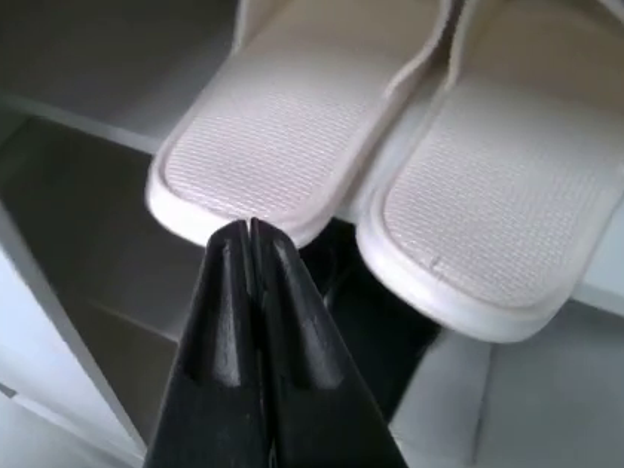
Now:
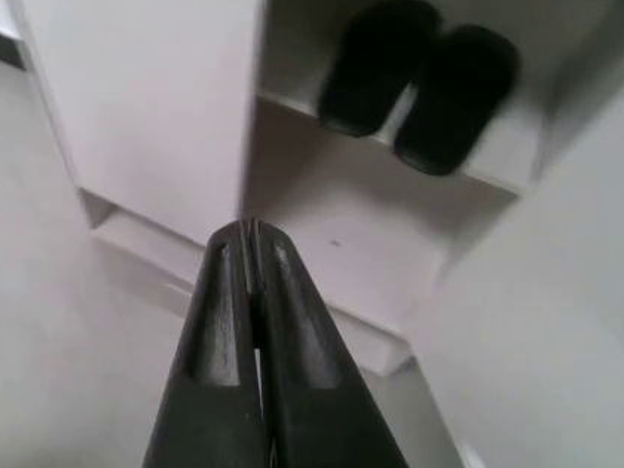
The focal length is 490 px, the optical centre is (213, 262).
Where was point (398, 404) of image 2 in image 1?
out of view
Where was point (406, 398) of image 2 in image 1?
out of view
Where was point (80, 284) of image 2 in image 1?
[0, 449]
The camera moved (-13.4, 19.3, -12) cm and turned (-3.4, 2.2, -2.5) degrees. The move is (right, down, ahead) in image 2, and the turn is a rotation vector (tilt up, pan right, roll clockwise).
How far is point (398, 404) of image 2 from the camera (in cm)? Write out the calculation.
Match in image 1: out of view, so can't triangulate
Depth by eye ≈ 76.8 cm
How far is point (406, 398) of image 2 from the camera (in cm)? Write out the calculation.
Match in image 1: out of view, so can't triangulate
Depth by eye ≈ 77.0 cm
